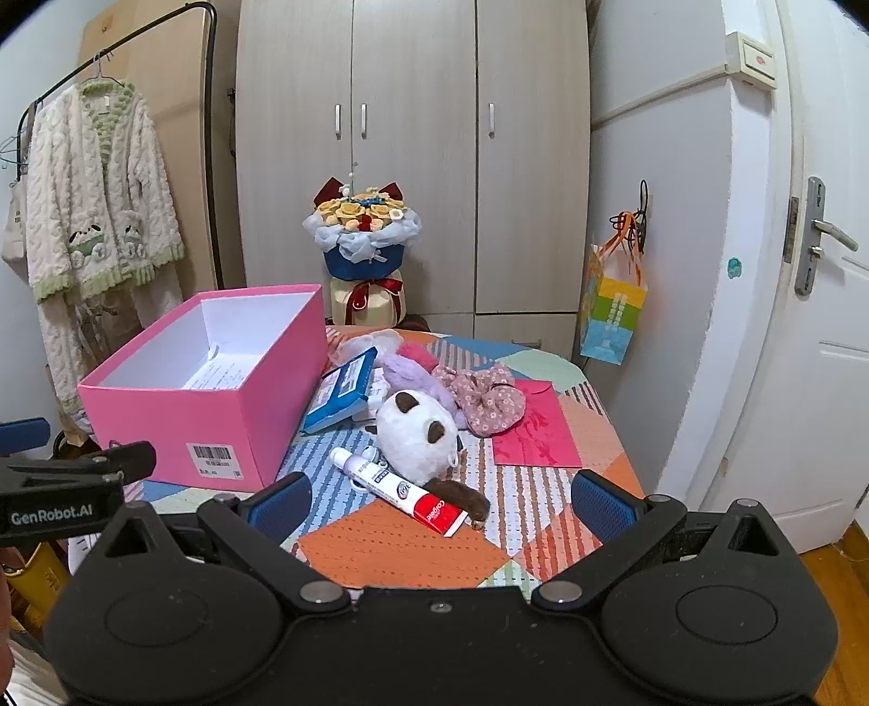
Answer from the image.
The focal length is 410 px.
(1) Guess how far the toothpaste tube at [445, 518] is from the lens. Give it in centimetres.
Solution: Approximately 32.2cm
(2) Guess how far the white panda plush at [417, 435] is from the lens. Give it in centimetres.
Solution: Approximately 33.6cm
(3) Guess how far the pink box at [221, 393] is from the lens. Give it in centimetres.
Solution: Approximately 28.7cm
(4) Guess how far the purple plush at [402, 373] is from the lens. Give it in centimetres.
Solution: Approximately 38.5cm
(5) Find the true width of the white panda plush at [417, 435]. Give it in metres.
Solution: Approximately 0.069m
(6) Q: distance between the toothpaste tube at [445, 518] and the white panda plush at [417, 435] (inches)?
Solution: Approximately 2.9in
